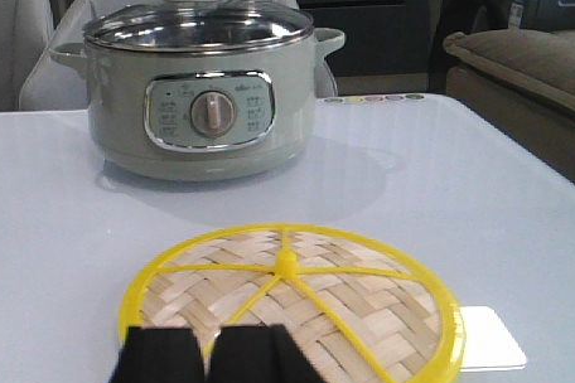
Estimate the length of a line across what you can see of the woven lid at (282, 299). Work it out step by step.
Actual size ≈ 21.4 cm
Opposite edges: (166, 253), (457, 369)
Size in the image = √((457 - 166)² + (369 - 253)²) = 313 px
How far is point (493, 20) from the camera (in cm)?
180.6
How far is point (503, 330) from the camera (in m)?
0.408
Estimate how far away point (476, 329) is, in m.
0.409
